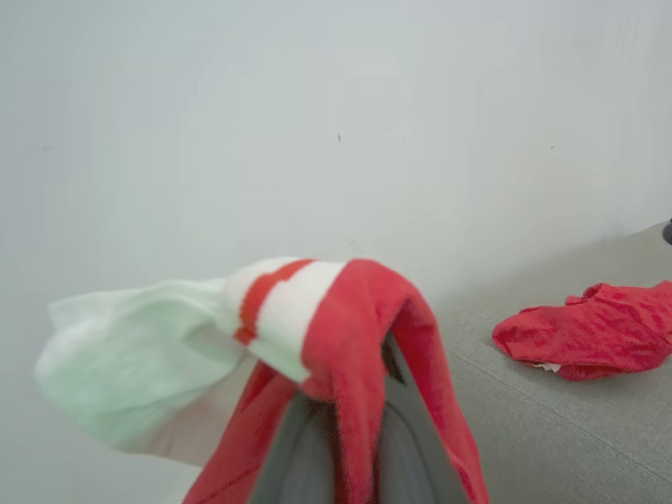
**Need to know the nearer one: pixel (320, 62) or the cushion at (593, 330). Answer in a sentence.**
It's the cushion at (593, 330).

**What is the true 3D distance from the cushion at (593, 330) to pixel (320, 62)? Tell me briefly.**
Roughly 0.485 m.

**Is pixel (147, 79) more remote from the camera than pixel (572, 184)?**
no

**distance from camera to pixel (73, 491)? Tell me briefly.**
Estimated at 0.527 m.

**Find which of pixel (4, 413) and pixel (507, 79) lies farther from the camera. Answer in a sentence.**
That's pixel (507, 79).

